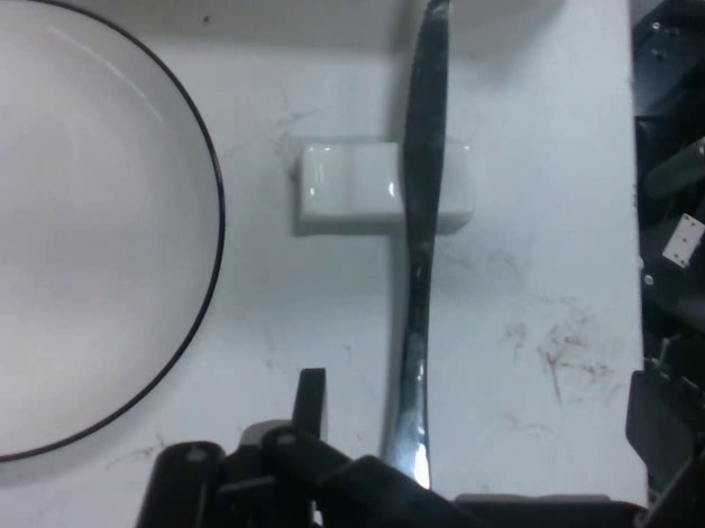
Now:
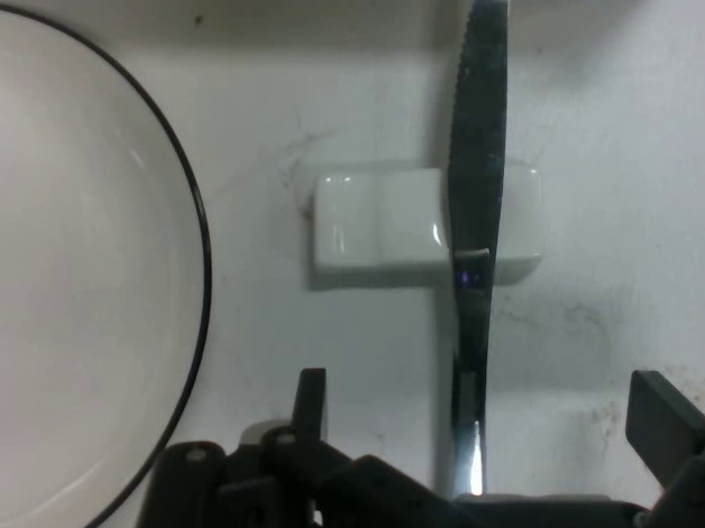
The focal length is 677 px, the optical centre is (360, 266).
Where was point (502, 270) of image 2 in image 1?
[442, 223]
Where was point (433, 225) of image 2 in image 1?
[392, 187]
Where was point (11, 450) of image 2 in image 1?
[56, 356]
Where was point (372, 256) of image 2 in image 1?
[345, 208]
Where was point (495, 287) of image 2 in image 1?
[437, 236]
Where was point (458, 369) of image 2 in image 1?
[408, 296]
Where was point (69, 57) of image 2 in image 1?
[107, 45]
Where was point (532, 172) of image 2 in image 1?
[466, 148]
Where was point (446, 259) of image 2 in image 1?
[401, 212]
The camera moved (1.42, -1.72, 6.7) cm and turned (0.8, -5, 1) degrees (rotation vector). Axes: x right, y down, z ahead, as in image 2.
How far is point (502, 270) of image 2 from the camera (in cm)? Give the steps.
In image 1: (442, 223)
Lens distortion: small
Corrected for the turn = (442, 223) rotated by (-0.8, 5, -1) degrees = (502, 230)
Parallax in y = 230 - 270 = -40 px
Pixels from centre = 230 - 266 = -36 px
Depth = (focal length · move down - pixels from centre · move ahead) / parallax = (677 · (-1.72) - (-36) · 6.7) / (-40) = (-1164.44 - (-241.2)) / (-40) = -923.24 / (-40) = 23.1 cm
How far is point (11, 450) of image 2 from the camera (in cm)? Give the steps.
In image 1: (56, 356)
Lens distortion: small
Corrected for the turn = (56, 356) rotated by (-0.8, 5, -1) degrees = (126, 367)
Parallax in x = 126 - 11 = 115 px
Pixels from centre = 126 - 360 = -234 px
Depth = (focal length · move right - pixels from centre · move ahead) / parallax = (677 · 1.42 - (-234) · 6.7) / 115 = (961.34 - (-1567.8)) / 115 = 2529.14 / 115 = 22.0 cm
